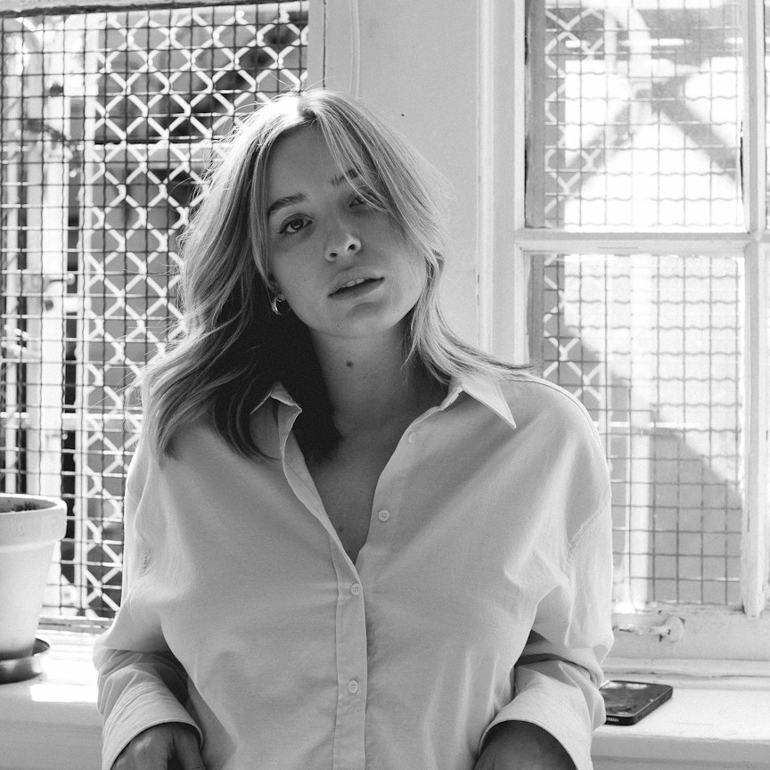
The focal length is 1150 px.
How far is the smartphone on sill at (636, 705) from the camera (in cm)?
144.9
